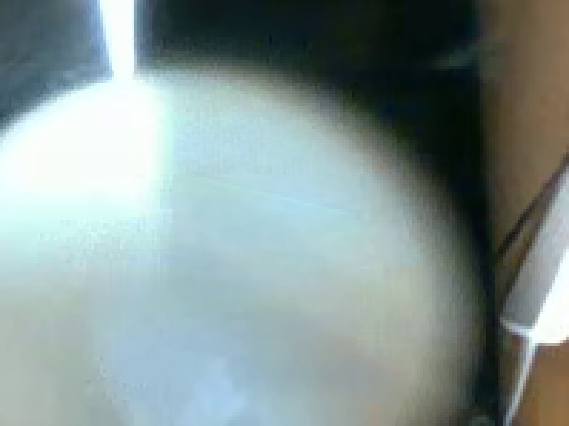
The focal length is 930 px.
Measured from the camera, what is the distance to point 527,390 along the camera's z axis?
0.623m

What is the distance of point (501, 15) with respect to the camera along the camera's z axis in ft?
1.510

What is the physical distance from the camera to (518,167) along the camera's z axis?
51.9cm

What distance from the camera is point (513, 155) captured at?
511 millimetres

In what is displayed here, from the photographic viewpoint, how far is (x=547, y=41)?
498mm

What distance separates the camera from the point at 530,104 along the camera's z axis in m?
0.505
